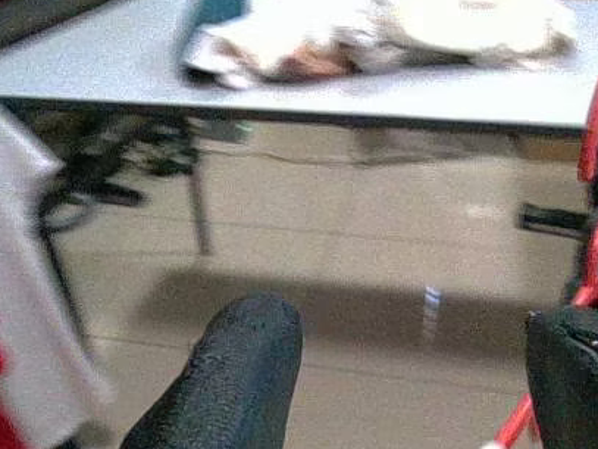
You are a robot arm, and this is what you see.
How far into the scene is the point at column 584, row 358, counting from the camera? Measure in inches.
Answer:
2.8 in
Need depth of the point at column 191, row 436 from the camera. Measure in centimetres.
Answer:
6.2 cm
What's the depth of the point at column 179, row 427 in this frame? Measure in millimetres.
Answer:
63 mm
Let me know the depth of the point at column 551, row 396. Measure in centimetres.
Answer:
8.1 cm
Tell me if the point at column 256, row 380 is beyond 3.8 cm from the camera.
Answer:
Yep
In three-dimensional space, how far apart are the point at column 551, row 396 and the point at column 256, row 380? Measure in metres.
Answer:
0.043 m
